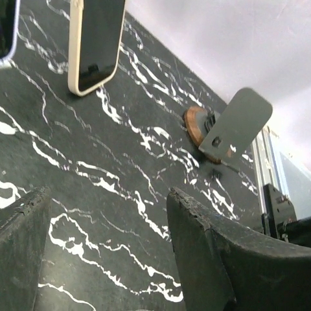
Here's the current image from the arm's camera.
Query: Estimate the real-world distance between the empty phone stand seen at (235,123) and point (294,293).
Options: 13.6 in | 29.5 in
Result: 13.6 in
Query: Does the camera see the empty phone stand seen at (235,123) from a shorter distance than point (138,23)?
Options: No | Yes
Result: Yes
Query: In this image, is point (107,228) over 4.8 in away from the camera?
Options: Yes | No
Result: Yes
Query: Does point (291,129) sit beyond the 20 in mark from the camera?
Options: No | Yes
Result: Yes
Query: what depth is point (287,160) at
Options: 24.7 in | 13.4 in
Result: 24.7 in
